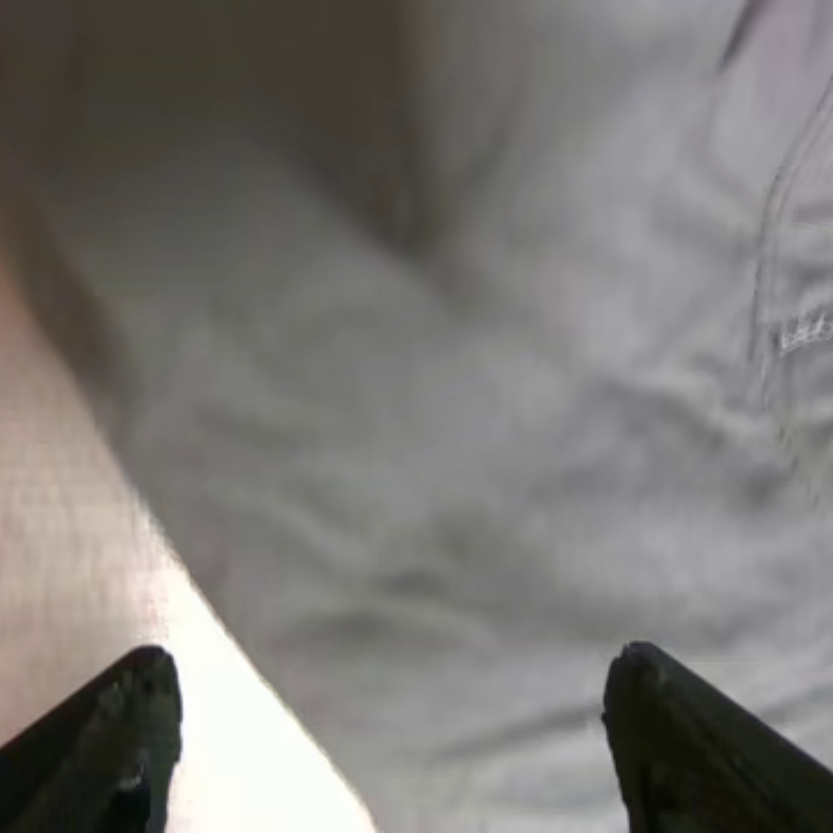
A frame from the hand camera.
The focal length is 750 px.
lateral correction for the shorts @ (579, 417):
Right.
